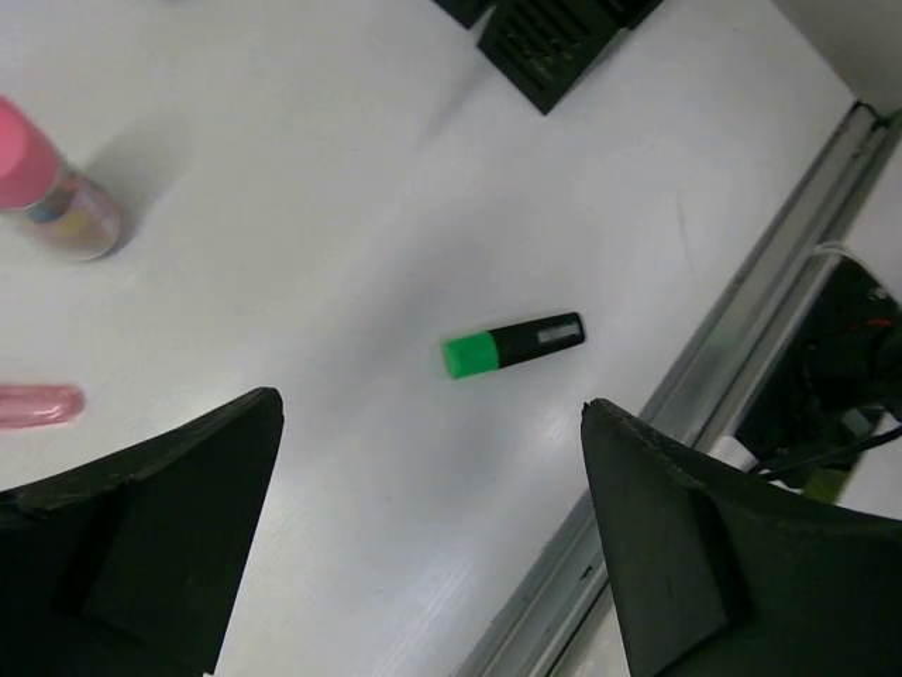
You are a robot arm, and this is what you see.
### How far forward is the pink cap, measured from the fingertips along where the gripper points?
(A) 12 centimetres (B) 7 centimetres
A

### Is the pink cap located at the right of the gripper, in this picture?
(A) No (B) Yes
A

